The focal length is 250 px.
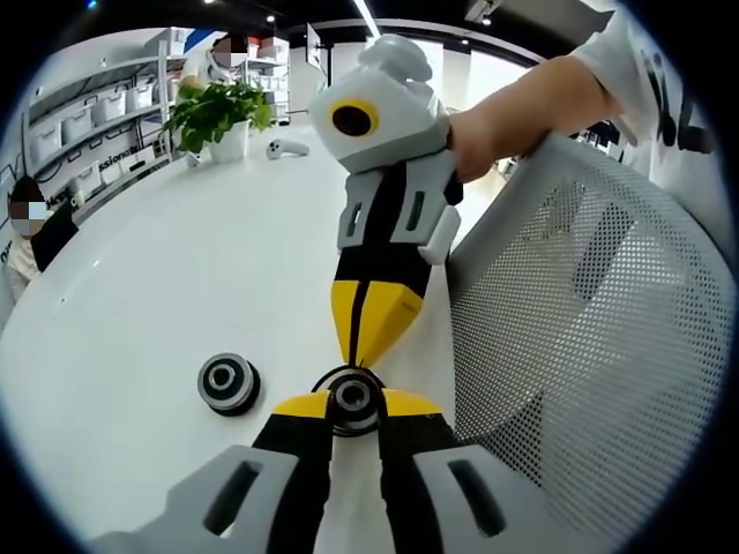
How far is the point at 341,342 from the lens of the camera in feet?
0.425

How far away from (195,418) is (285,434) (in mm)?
115

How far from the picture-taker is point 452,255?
10.49 inches

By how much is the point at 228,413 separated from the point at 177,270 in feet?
0.664

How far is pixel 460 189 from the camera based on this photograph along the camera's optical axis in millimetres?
132

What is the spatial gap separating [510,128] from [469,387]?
225mm

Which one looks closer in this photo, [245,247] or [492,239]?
[492,239]

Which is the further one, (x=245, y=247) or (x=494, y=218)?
(x=245, y=247)

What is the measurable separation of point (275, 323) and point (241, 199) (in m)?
0.303

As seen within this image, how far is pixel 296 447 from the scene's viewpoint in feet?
0.198

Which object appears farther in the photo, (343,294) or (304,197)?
(304,197)

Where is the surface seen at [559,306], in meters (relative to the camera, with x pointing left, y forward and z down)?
(-0.139, 0.135, 0.018)

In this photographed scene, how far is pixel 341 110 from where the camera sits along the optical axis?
0.108 meters

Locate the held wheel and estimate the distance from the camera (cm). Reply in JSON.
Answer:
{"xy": [352, 398], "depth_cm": 12.9}

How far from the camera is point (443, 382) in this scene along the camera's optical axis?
6.19 inches

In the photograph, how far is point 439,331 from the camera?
19.1 cm

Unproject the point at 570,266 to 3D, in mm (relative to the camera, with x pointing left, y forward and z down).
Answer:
(-153, 135, -11)

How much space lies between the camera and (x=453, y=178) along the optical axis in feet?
0.400
